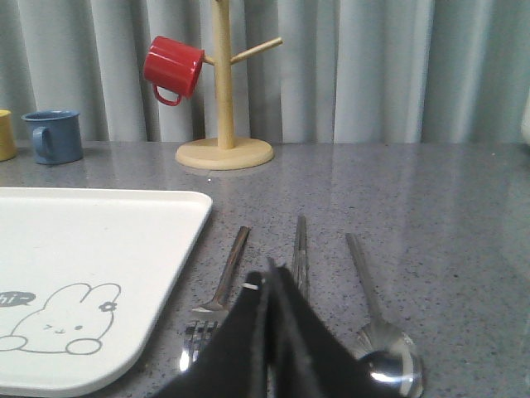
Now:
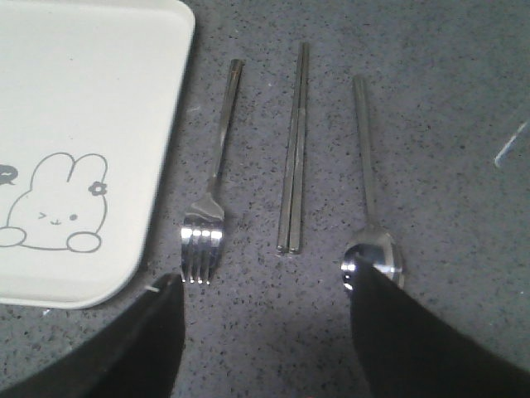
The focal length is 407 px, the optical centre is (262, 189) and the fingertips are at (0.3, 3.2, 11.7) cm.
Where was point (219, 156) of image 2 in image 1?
[226, 282]
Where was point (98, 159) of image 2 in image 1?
[113, 287]
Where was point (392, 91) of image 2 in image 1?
[382, 242]
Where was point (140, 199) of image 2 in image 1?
[147, 313]
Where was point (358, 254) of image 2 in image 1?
[371, 363]
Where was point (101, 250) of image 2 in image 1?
[99, 352]
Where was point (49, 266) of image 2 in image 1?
[42, 366]
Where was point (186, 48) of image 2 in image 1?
[203, 219]
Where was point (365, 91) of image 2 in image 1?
[357, 242]
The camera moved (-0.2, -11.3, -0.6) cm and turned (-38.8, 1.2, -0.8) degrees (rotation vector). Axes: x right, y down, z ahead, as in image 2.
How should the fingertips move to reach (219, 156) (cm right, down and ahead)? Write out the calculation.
In image 1: (226, 282)
Lens distortion: small
With the camera's turn undone = (226, 282) rotated by (38.8, -1.2, 0.8) degrees = (214, -10)
Parallax in y = -10 - 156 = -166 px
Pixels from centre = -10 - 189 = -199 px
Depth = (focal length * move down - pixels from centre * move ahead) / parallax = (407 * (-11.3) - (-199) * (-0.6)) / (-166) = (-4599.1 - 119.4) / (-166) = -4718.5 / (-166) = 28.4 cm
Right of the camera = (x - centre x) * depth / focal length = (219 - 262) * 28.4 / 407 = -3.0 cm
Down from the camera = (y - centre y) * depth / focal length = (156 - 189) * 28.4 / 407 = -2.3 cm
From the fingertips = (right, down, depth) - fingertips = (-3.0, -2.3, 28.4) - (0.3, 3.2, 11.7) = (-3.3, -5.5, 16.7) cm
Would the fingertips close on that exact spot? no
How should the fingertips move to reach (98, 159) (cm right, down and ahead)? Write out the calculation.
In image 1: (113, 287)
Lens distortion: small
With the camera's turn undone = (113, 287) rotated by (38.8, -1.2, 0.8) degrees = (92, -6)
Parallax in y = -6 - 159 = -165 px
Pixels from centre = -6 - 189 = -195 px
Depth = (focal length * move down - pixels from centre * move ahead) / parallax = (407 * (-11.3) - (-195) * (-0.6)) / (-165) = (-4599.1 - 117) / (-165) = -4716.1 / (-165) = 28.6 cm
Right of the camera = (x - centre x) * depth / focal length = (98 - 262) * 28.6 / 407 = -11.5 cm
Down from the camera = (y - centre y) * depth / focal length = (159 - 189) * 28.6 / 407 = -2.1 cm
From the fingertips = (right, down, depth) - fingertips = (-11.5, -2.1, 28.6) - (0.3, 3.2, 11.7) = (-11.8, -5.3, 16.9) cm
Would the fingertips close on that exact spot? no
